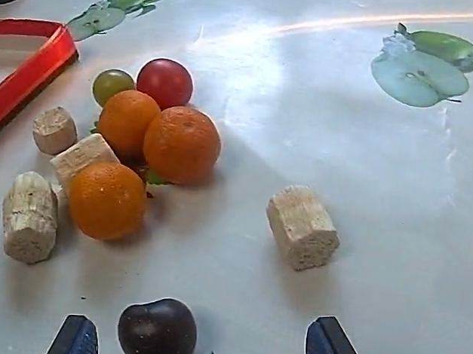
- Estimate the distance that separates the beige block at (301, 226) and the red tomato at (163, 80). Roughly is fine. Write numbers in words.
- Twelve centimetres.
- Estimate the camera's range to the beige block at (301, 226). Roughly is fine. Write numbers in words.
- Seventeen centimetres.
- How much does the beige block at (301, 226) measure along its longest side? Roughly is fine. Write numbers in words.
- Three centimetres.
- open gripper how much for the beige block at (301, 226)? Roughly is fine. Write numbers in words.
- Two centimetres.
